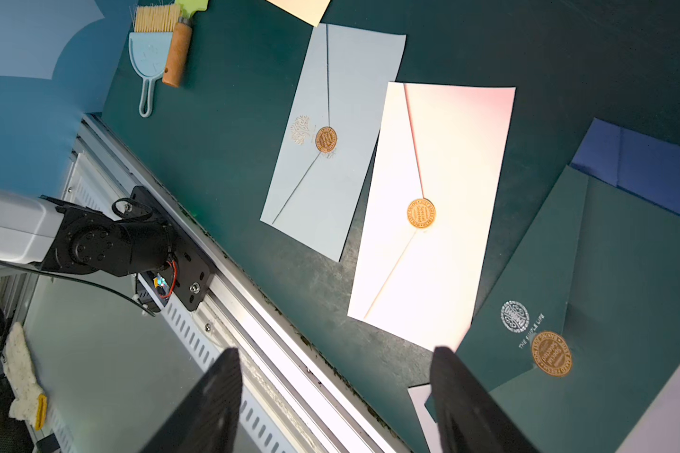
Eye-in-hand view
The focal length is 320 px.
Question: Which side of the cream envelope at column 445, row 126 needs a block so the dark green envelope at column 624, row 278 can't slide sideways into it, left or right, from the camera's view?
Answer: right

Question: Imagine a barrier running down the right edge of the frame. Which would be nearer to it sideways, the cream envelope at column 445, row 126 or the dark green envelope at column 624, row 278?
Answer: the dark green envelope

